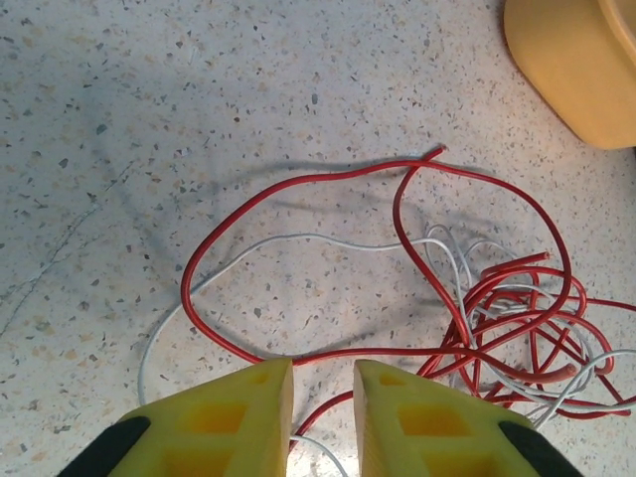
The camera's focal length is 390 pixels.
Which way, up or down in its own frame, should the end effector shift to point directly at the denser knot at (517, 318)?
down
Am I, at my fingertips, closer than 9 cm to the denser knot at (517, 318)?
no
